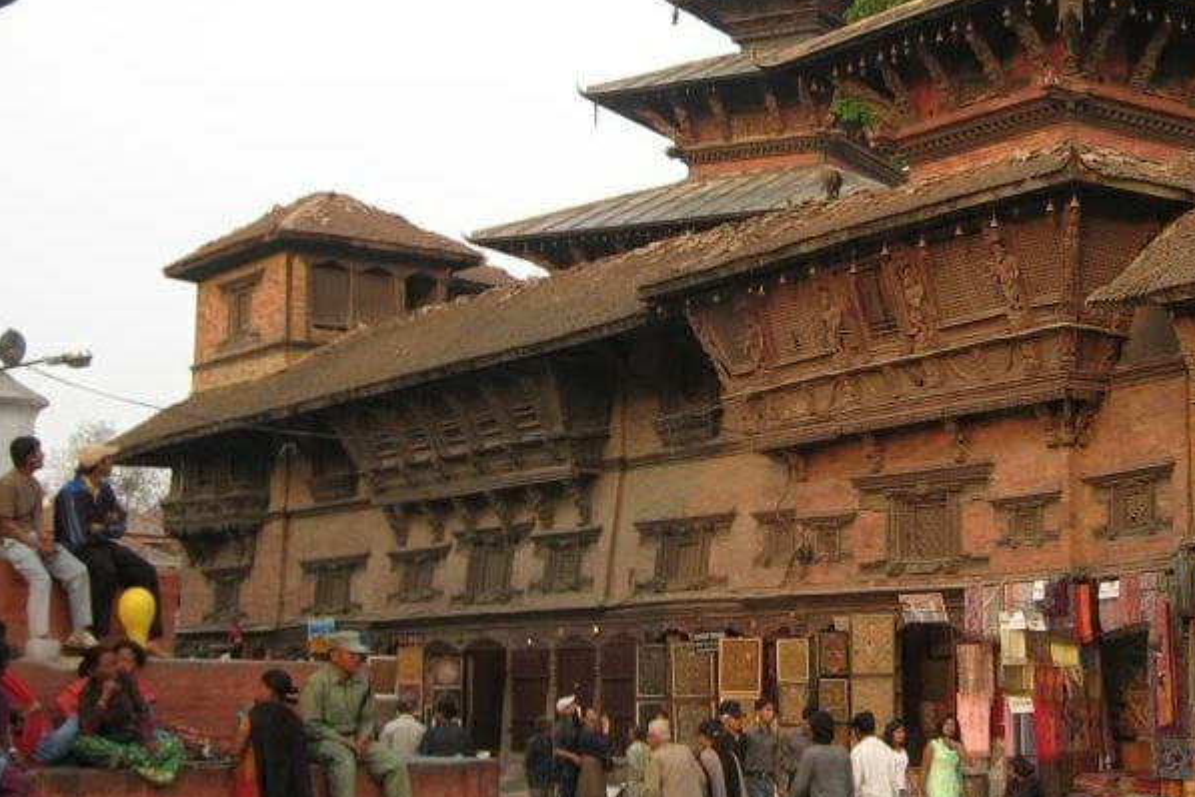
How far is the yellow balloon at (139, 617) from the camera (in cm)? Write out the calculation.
Endpoints: (137, 586), (138, 646)
Physical size ≈ 39.9 cm
Size in pixels = √((138 − 137)² + (646 − 586)²) = 60 px
Focal length ≈ 2070 px
Distance from the camera = focal length × physical size / size in pixels = 2070 × 39.9 / 60 = 1376.5 cm
